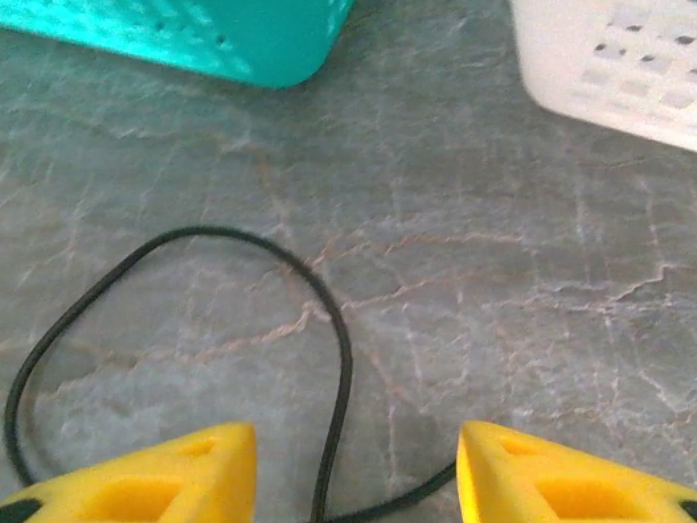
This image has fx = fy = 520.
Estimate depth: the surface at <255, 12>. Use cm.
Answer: 13.0 cm
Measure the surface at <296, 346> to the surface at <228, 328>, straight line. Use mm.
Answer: 22 mm
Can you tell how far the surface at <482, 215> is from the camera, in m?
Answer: 0.162 m
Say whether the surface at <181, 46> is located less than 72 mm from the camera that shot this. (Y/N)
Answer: N
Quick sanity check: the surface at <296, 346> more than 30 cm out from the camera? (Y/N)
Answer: N
